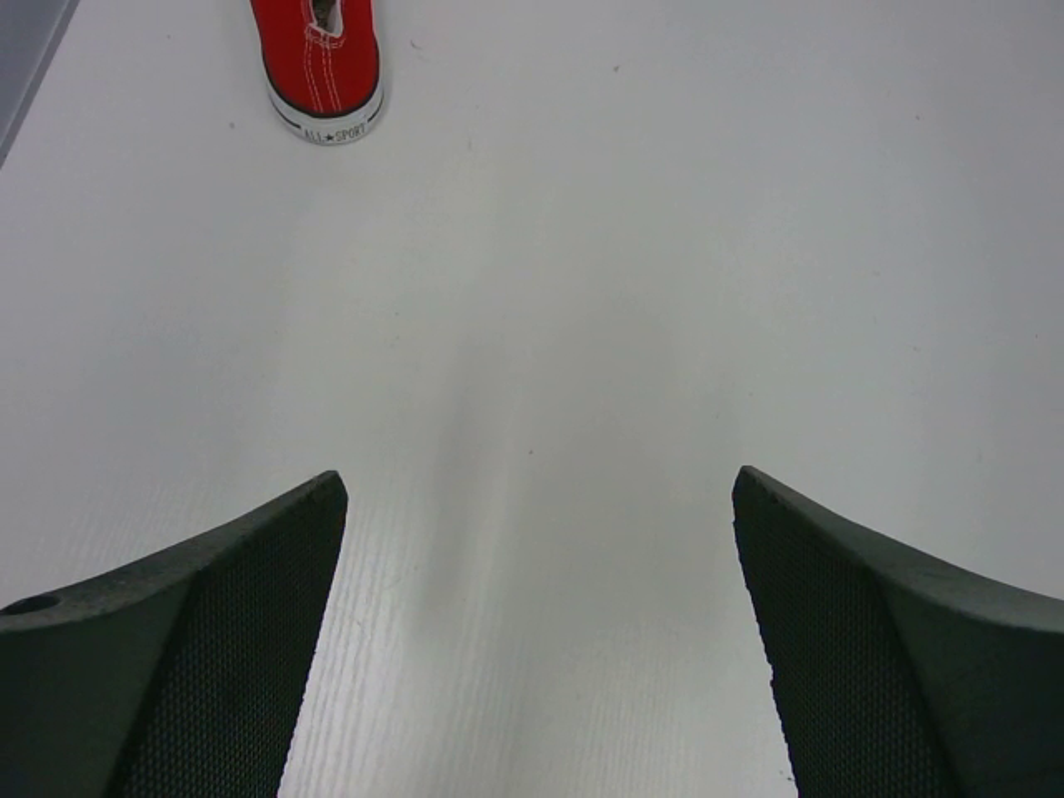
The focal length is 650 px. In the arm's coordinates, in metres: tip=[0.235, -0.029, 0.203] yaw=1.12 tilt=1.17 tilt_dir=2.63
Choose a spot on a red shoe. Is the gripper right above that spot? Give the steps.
Red shoe: at (320, 42)
Going straight down, the gripper lands at: (484, 545)
Gap right in the picture ≈ -0.093 m
Gap up in the picture ≈ 0.244 m
Picture right, in the arm's axes = (cos(yaw), sin(yaw)) = (cos(1.12), sin(1.12)) = (0.436, 0.900)
Picture up, in the arm's axes = (-sin(yaw), cos(yaw)) = (-0.900, 0.436)
Move = gap right * picture right + gap up * picture up = -0.093 * (0.436, 0.900) + 0.244 * (-0.900, 0.436) = (-0.260, 0.023) m
New position = tip + move = (0.235, -0.029) + (-0.260, 0.023) = (-0.025, -0.006) m
Length of the move = sqrt((-0.260)^2 + 0.023^2) = 0.261 m
Lined up (within 0.02 m)? 0.261 >= 0.02, so no
